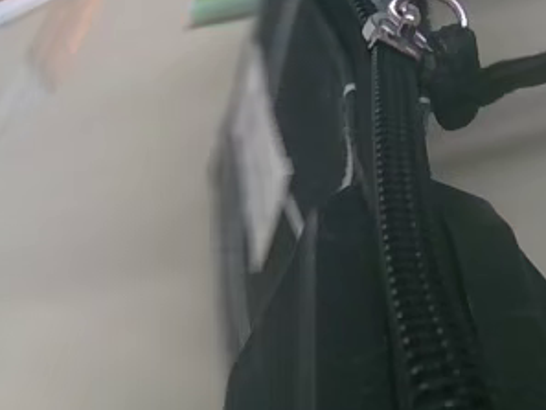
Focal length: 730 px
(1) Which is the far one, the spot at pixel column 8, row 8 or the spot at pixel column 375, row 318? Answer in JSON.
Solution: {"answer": "spot at pixel column 8, row 8"}
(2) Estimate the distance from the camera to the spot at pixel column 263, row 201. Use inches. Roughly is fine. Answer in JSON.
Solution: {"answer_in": 6}
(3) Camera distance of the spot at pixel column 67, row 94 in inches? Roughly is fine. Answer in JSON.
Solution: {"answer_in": 19}
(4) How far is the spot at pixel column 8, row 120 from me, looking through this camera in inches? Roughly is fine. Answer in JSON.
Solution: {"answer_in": 20}
